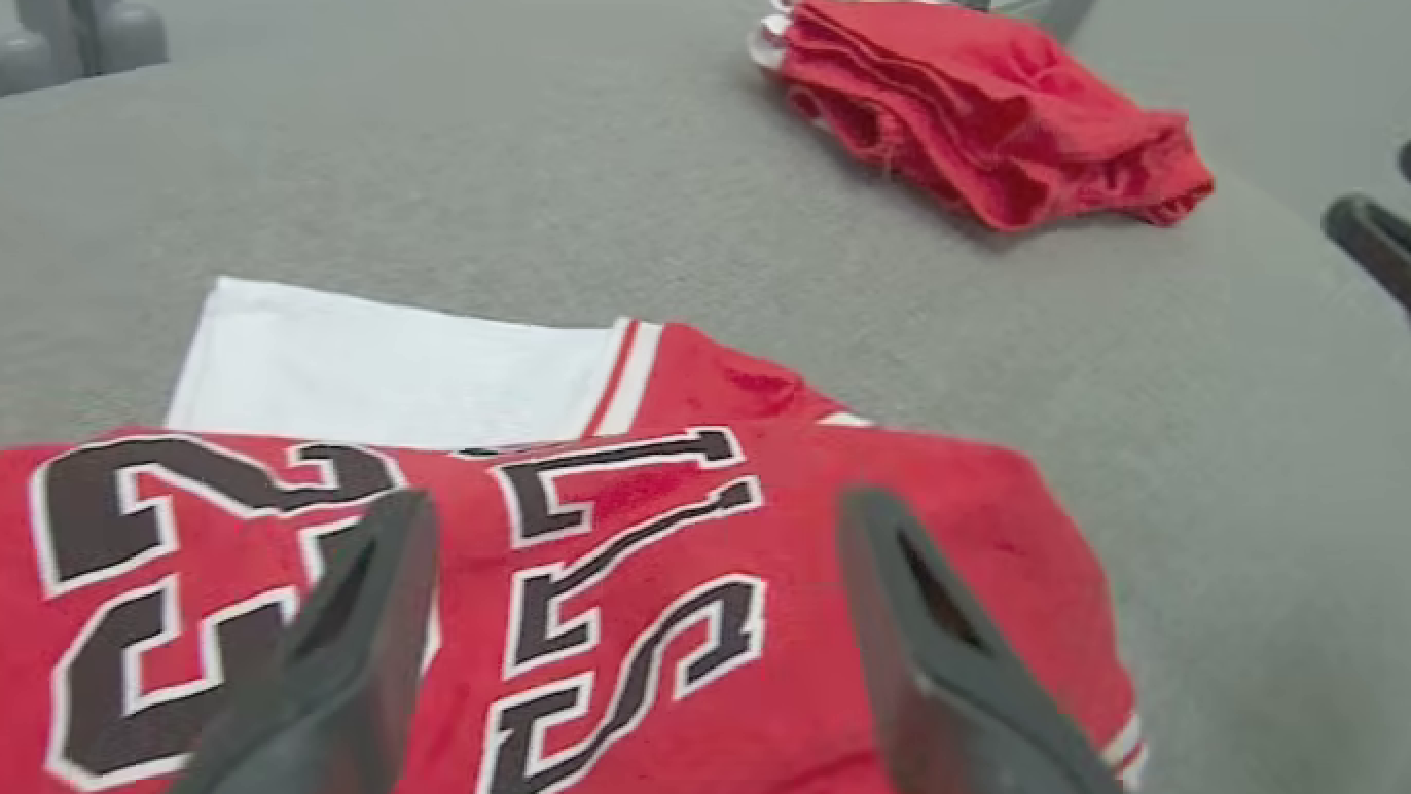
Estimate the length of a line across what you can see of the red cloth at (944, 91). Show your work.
Real size ≈ 20.1 cm
Endpoints: (790, 10), (1181, 216)
Size in the image = √((1181 − 790)² + (216 − 10)²) = 442 px
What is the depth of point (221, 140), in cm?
36.1
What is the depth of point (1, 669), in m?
0.189
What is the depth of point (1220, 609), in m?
0.316
